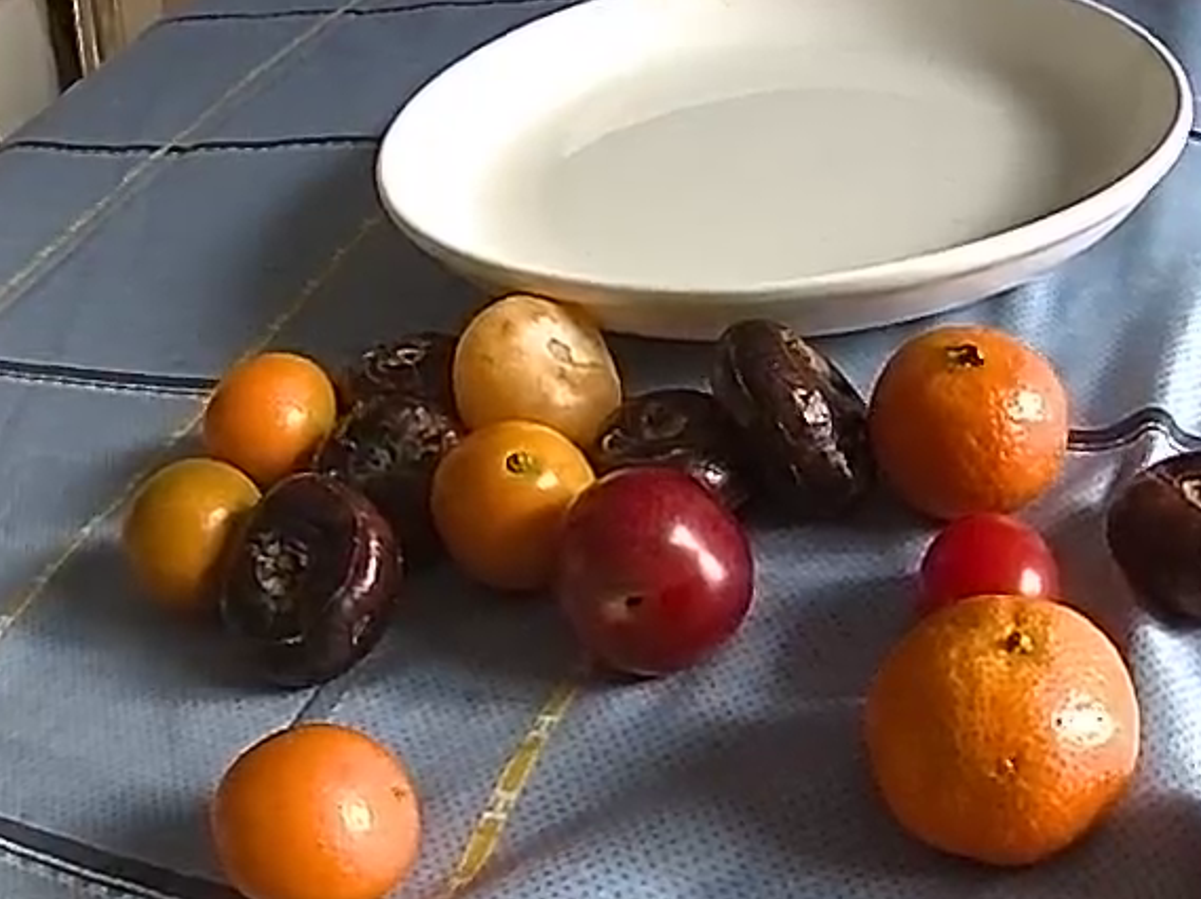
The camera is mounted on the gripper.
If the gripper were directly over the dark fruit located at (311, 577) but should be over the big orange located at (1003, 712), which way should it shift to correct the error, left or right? right
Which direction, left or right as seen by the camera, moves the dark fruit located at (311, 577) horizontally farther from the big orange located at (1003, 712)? left
